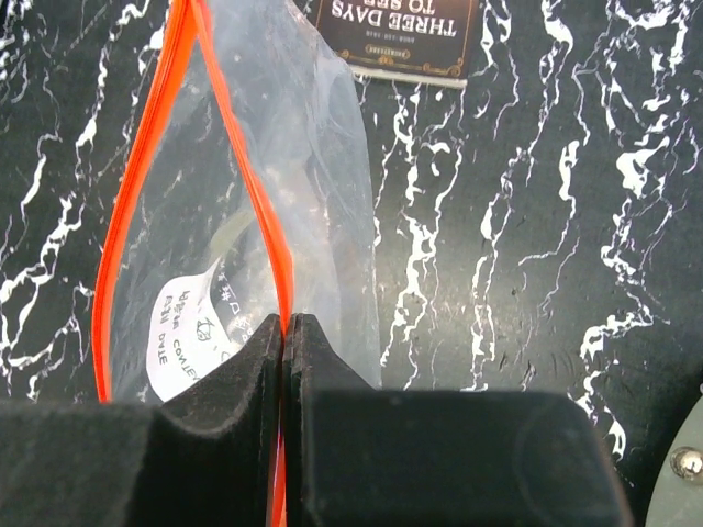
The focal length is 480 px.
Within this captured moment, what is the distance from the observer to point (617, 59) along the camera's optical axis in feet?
1.42

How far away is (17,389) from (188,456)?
1.471 feet

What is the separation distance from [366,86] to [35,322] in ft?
1.19

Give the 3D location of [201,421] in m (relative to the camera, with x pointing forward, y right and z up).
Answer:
(0.071, -0.023, -0.024)

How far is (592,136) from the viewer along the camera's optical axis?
0.42 metres

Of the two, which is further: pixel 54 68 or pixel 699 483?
pixel 54 68

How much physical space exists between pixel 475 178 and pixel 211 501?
0.39 meters

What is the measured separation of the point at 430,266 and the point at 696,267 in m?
0.21

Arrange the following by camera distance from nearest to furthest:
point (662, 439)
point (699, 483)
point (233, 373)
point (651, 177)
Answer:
point (233, 373) < point (699, 483) < point (662, 439) < point (651, 177)

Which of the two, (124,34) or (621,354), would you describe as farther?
(124,34)

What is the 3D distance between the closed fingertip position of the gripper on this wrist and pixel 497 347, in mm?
287

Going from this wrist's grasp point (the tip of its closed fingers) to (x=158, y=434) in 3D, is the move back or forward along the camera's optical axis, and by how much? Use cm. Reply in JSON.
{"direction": "back", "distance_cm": 10.8}

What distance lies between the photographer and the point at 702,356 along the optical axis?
39.4cm

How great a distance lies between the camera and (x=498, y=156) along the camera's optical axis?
420 mm

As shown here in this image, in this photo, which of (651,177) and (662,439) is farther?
(651,177)

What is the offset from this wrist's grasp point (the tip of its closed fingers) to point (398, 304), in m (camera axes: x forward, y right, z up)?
(0.252, 0.058, -0.015)

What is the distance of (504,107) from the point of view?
0.43m

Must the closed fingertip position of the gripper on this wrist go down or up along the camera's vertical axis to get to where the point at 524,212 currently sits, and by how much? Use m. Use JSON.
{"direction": "up", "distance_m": 0.061}

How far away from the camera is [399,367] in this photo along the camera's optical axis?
0.39 metres

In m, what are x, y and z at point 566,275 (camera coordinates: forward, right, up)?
(0.404, 0.175, -0.009)

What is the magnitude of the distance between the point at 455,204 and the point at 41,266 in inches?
14.55

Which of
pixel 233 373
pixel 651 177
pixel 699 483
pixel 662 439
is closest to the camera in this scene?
pixel 233 373

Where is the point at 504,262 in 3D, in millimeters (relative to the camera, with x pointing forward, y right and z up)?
(406, 126, 0)

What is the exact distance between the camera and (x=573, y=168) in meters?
0.42

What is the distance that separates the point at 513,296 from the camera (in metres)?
0.40

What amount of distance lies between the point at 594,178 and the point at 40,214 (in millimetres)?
489

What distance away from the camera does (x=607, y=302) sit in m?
0.40
